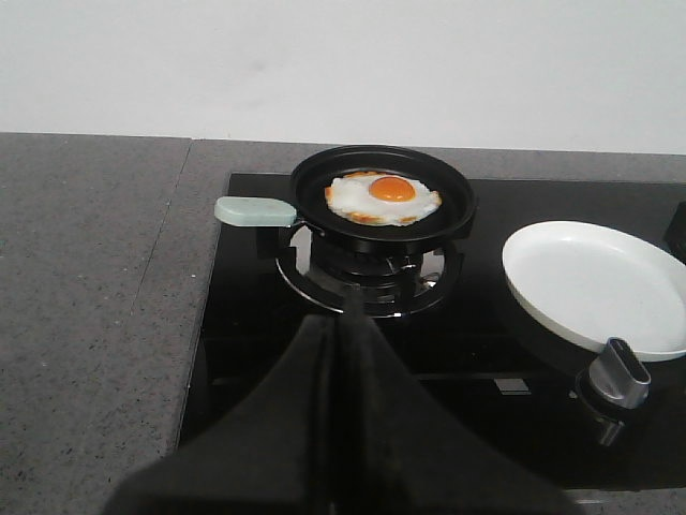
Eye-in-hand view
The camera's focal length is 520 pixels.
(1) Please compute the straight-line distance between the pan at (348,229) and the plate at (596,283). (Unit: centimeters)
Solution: 26.2 cm
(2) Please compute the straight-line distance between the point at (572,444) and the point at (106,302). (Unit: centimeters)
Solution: 38.3 cm
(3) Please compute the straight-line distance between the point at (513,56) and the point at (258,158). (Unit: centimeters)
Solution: 36.2 cm
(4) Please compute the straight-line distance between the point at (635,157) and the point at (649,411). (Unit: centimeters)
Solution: 50.5 cm
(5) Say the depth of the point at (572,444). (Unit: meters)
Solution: 0.366 m
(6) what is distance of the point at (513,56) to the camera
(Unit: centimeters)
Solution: 69.6 cm
